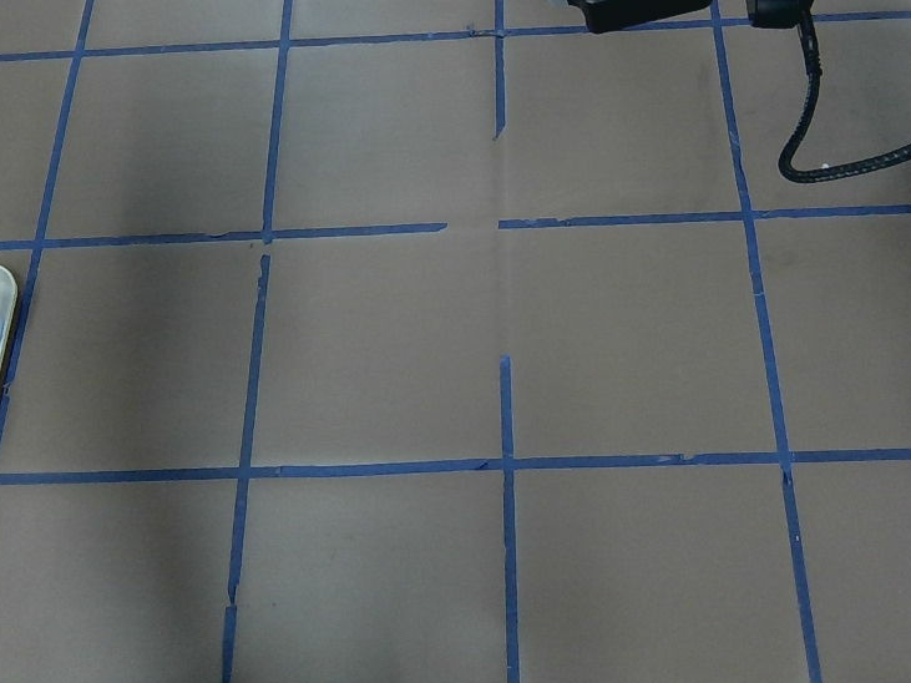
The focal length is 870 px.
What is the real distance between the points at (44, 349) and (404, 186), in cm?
39.0
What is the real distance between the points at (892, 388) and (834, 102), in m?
0.304
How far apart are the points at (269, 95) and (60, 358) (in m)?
0.346
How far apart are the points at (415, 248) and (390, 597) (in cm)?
32.6
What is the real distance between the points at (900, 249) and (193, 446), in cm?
70.0
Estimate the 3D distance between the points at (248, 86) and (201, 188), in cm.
13.2
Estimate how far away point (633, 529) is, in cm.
75.7
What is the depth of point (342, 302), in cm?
86.1
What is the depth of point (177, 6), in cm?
102.9
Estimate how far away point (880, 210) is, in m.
0.868
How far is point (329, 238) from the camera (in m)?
0.888
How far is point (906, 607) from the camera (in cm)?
72.1
